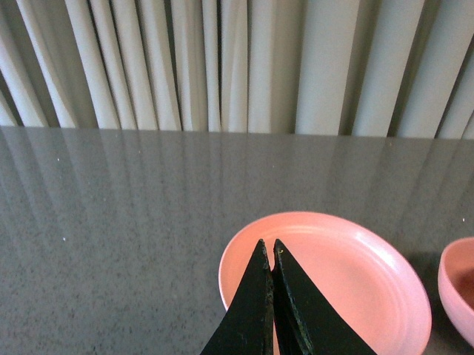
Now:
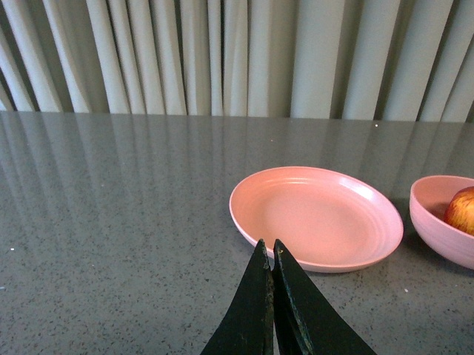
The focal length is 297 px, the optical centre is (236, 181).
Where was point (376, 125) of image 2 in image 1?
[390, 144]
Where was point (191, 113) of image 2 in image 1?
[186, 128]
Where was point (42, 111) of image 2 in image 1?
[26, 126]
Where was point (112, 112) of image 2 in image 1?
[100, 127]
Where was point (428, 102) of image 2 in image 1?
[449, 117]
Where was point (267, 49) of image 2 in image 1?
[270, 58]
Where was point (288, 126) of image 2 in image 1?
[292, 145]
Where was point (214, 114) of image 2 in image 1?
[211, 130]
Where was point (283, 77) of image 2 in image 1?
[287, 88]
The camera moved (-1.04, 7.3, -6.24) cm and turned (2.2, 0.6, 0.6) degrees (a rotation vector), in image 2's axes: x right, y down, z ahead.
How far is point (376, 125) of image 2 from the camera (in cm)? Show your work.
In image 1: (390, 144)
Lens distortion: small
Corrected for the turn = (390, 144) rotated by (-2.2, -0.6, -0.6) degrees = (385, 154)
Disparity in y = 154 − 125 = 29 px
Pixels from centre = 154 − 181 = -27 px
Depth = (focal length × move down − pixels from centre × move ahead) ÷ disparity = (297 × 7.3 − (-27) × (-6.24)) ÷ 29 = (2168.1 − 168.48) ÷ 29 = 1999.62 ÷ 29 = 69.0 cm
